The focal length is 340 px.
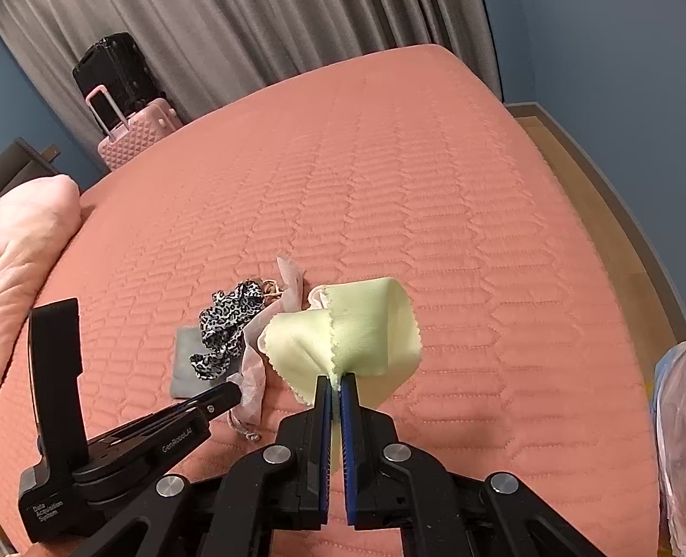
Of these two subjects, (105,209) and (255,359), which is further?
(105,209)

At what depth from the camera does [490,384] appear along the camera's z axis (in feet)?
0.671

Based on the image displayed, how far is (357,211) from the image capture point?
1.218ft

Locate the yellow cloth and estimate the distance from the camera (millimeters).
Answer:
[363, 332], 123 millimeters

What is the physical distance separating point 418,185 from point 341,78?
0.618m

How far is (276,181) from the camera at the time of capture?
0.486 metres

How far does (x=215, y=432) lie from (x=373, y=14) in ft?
4.873

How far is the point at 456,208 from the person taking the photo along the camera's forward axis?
0.324 meters

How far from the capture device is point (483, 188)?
33.2 centimetres

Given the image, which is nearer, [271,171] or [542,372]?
[542,372]

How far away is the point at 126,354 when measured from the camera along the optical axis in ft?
1.181

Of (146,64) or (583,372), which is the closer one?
(583,372)

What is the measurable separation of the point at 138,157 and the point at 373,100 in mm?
1114

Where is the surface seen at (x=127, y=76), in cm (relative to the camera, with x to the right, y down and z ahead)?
(-103.2, -101.3, 119.8)

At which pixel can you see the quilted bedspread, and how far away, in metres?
[472, 243], 0.289 metres

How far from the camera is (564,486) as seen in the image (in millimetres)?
144

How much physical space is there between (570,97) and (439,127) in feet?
3.109

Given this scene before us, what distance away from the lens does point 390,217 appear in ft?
1.134

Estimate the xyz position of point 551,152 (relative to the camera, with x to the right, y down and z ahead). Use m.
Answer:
(0.825, -0.516, 1.103)
